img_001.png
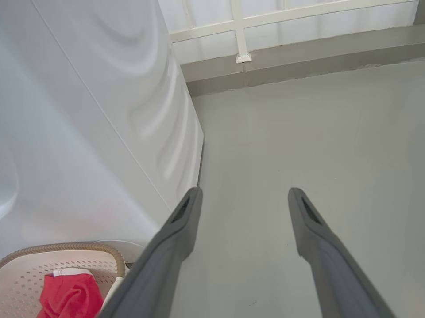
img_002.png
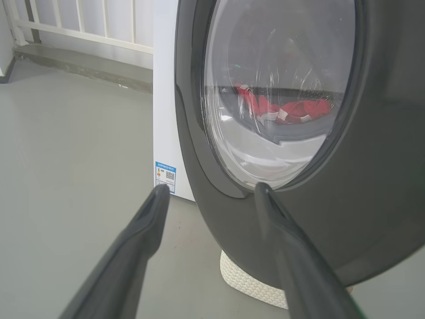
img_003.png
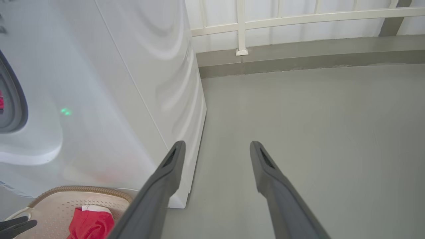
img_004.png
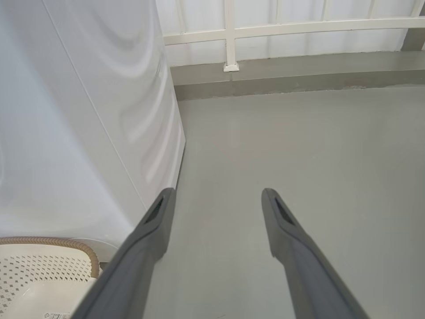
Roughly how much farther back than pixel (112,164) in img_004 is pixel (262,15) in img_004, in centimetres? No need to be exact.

75 centimetres

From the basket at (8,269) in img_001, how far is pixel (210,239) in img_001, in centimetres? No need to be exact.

40 centimetres

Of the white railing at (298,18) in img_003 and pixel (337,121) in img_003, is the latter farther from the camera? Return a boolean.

false

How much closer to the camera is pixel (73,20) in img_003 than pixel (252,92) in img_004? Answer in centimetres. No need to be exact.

91 centimetres

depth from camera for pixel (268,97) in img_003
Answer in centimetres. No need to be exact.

79 centimetres

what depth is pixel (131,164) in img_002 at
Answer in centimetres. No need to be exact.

85 centimetres

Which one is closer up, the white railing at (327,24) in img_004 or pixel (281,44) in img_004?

the white railing at (327,24) in img_004

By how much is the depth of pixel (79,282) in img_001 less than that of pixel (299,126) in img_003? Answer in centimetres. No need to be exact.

21 centimetres

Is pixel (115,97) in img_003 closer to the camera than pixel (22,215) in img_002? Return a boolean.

true

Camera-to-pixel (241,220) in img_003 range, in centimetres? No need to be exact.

42 centimetres

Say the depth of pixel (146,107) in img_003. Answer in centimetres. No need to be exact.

27 centimetres

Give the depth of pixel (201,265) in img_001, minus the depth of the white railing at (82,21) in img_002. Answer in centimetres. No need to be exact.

-80 centimetres

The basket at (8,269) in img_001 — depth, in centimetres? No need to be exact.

43 centimetres

